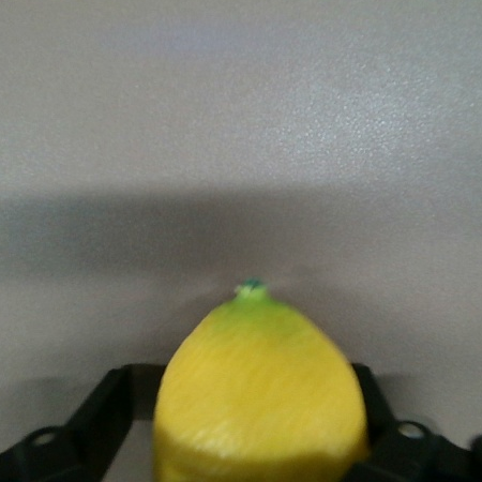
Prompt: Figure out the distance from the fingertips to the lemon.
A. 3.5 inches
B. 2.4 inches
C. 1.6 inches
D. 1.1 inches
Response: B. 2.4 inches

